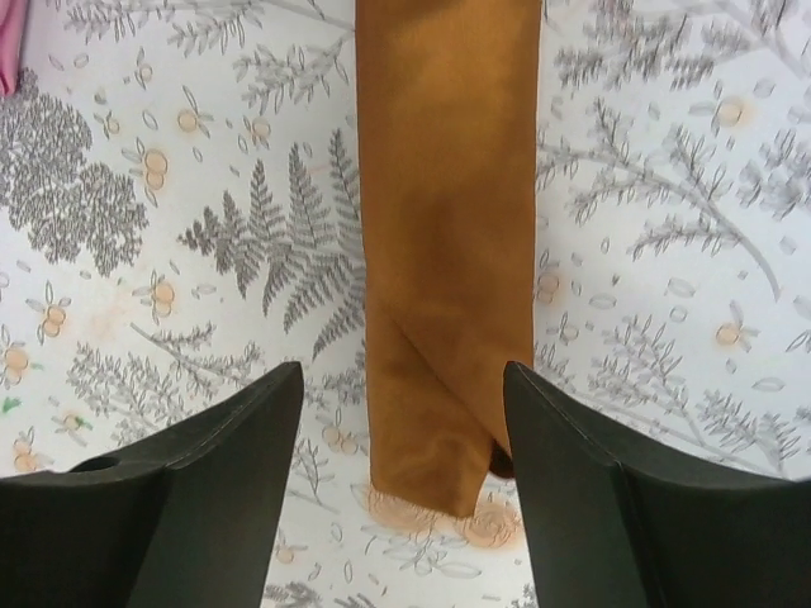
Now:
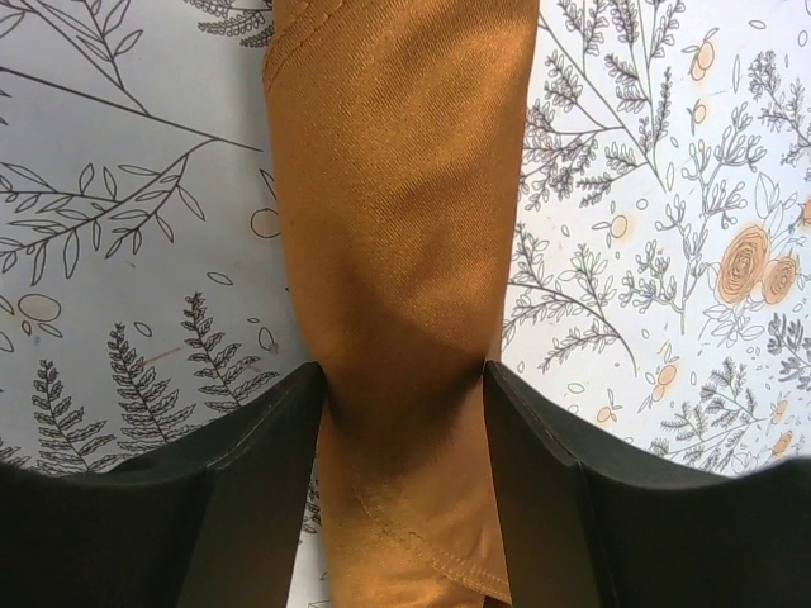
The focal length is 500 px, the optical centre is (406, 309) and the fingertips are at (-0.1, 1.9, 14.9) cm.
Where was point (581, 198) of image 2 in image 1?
[671, 81]
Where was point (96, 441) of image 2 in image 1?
[276, 219]
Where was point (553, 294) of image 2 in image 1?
[641, 176]
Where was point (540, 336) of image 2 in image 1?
[627, 218]
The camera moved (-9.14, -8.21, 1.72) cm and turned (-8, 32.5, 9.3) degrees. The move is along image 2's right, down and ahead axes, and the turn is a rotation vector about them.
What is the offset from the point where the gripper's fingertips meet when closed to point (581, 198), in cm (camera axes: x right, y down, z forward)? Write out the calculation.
Same point in image 1: (671, 81)
Lens distortion: small
Corrected for the turn = (671, 81) rotated by (8, -32.5, -9.3) degrees = (331, 2)
Shift in x = 331 - 581 = -250 px
Pixels from centre = 331 - 406 = -75 px
Depth = (focal length · move right - pixels from centre · move ahead) / shift = (500 · (-9.14) - (-75) · 1.72) / (-250) = (-4570 - (-129)) / (-250) = -4441 / (-250) = 17.8 cm
Right of the camera = (x - centre x) · depth / focal length = (581 - 406) · 17.8 / 500 = 6.2 cm
Down from the camera = (y - centre y) · depth / focal length = (198 - 309) · 17.8 / 500 = -4.0 cm
From the fingertips = (right, down, depth) - fingertips = (6.2, -4.0, 17.8) - (-0.1, 1.9, 14.9) = (6.3, -5.9, 2.9) cm
Would closing now pinch that exact spot? no
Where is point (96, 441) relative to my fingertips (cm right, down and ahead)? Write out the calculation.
Same point in image 1: (276, 219)
Lens distortion: small
Corrected for the turn = (276, 219) rotated by (8, -32.5, -9.3) degrees = (-179, 149)
Shift in y = 149 - 441 = -292 px
Pixels from centre = 149 - 309 = -160 px
Depth = (focal length · move down - pixels from centre · move ahead) / shift = (500 · (-8.21) - (-160) · 1.72) / (-292) = (-4105 - (-275.2)) / (-292) = -3829.8 / (-292) = 13.1 cm
Right of the camera = (x - centre x) · depth / focal length = (96 - 406) · 13.1 / 500 = -8.1 cm
Down from the camera = (y - centre y) · depth / focal length = (441 - 309) · 13.1 / 500 = 3.5 cm
From the fingertips = (right, down, depth) - fingertips = (-8.1, 3.5, 13.1) - (-0.1, 1.9, 14.9) = (-8.0, 1.6, -1.8) cm
Would closing now pinch that exact spot? no
